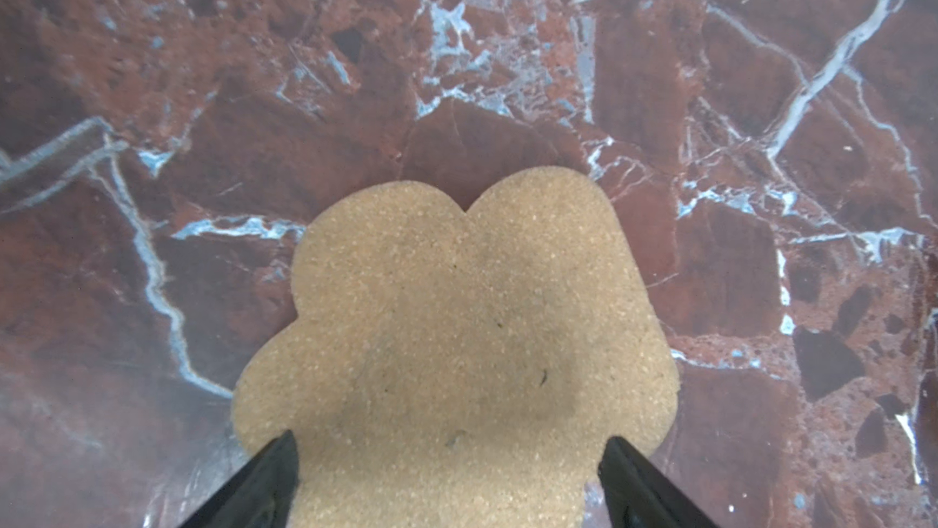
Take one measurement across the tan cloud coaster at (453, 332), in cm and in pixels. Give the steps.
True span ≈ 12.7 cm
Edge pixels: (232, 403), (672, 358)
Apparent span = √((672 - 232)² + (403 - 358)²) = 442 px
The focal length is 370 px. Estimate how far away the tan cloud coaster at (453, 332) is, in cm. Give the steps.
Depth = focal length × true span / apparent span = 370 × 12.7 / 442 = 10.6 cm
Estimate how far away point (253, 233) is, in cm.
10.2
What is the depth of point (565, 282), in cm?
10.7
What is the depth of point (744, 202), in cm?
12.3
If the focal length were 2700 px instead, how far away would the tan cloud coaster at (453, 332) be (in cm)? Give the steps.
Depth = focal length × true span / apparent span = 2700 × 12.7 / 442 = 77.6 cm
